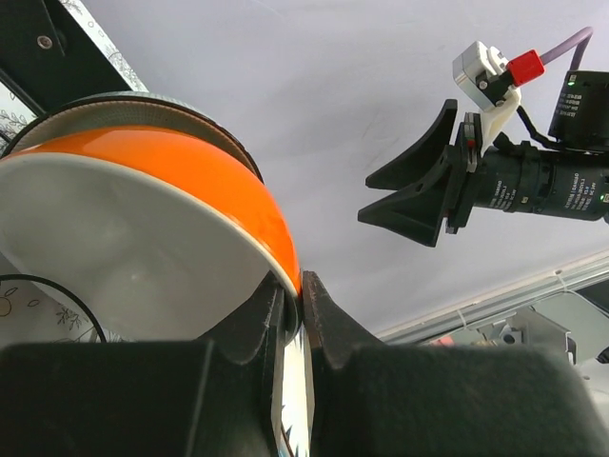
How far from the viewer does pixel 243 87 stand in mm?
435

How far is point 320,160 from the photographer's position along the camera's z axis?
0.516 m

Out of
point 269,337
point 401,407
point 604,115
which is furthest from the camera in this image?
point 604,115

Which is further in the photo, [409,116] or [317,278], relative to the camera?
[409,116]

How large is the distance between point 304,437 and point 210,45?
0.402 m

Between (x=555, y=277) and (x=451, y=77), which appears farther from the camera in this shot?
(x=555, y=277)

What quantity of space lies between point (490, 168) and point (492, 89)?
7.2 cm

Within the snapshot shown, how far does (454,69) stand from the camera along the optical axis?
0.957 feet

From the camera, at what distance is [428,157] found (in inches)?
14.75

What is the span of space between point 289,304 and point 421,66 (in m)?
0.422

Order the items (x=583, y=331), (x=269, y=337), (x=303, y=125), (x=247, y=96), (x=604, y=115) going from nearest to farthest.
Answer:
(x=269, y=337)
(x=604, y=115)
(x=247, y=96)
(x=303, y=125)
(x=583, y=331)

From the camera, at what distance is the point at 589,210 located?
1.012 ft

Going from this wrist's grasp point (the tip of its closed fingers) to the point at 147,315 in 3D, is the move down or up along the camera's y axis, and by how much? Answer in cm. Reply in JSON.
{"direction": "down", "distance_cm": 2.2}

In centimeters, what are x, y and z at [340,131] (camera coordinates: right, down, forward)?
(5.7, -13.2, 49.2)

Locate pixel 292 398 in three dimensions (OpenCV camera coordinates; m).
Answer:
(-0.004, 0.150, 0.334)

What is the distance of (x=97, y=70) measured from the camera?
0.178 m

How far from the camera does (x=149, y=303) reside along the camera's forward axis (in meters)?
0.176

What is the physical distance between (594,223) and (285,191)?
0.585 metres

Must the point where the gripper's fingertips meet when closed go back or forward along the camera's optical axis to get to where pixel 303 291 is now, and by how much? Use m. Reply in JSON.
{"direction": "back", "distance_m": 0.025}

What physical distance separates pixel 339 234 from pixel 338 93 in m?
0.238

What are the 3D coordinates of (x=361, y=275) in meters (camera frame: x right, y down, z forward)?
(0.119, 0.081, 0.697)

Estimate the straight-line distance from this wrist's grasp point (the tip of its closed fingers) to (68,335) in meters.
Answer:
0.118

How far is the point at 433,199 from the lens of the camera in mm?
328

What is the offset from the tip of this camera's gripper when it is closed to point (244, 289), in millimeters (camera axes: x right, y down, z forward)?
(-22, 7, 12)

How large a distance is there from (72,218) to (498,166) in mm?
315

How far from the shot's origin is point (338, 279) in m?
0.696
